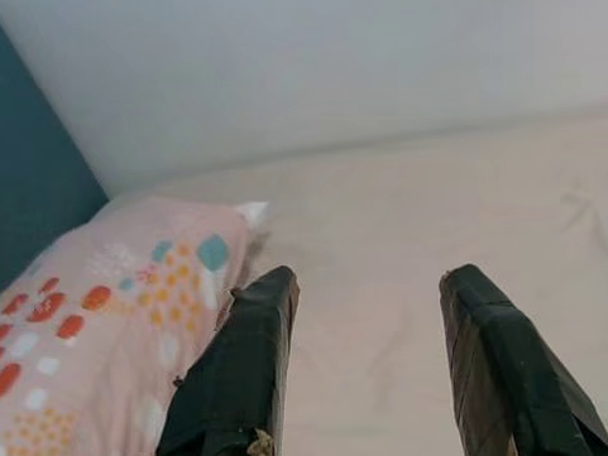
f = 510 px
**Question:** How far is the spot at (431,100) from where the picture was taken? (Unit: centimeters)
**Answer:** roughly 87.7cm

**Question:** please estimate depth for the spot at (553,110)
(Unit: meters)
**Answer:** roughly 0.848m

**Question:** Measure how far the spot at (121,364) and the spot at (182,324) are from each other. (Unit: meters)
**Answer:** roughly 0.083m

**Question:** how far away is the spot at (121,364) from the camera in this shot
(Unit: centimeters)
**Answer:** roughly 51.0cm

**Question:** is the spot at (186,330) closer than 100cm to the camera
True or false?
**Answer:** true

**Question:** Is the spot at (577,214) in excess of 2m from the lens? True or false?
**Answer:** false

